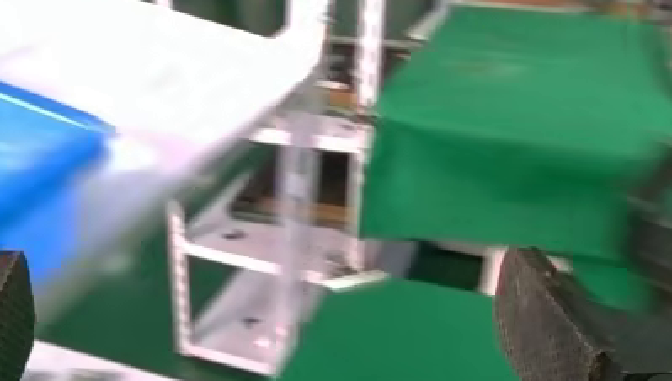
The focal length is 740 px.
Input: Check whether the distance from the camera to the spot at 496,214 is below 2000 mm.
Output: Yes
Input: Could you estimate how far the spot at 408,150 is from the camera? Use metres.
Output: 1.439 m
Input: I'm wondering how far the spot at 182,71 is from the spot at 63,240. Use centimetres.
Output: 27.2 cm
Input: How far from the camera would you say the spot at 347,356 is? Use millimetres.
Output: 708 mm
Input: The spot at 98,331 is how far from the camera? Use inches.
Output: 80.6 in
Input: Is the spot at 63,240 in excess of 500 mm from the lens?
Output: No
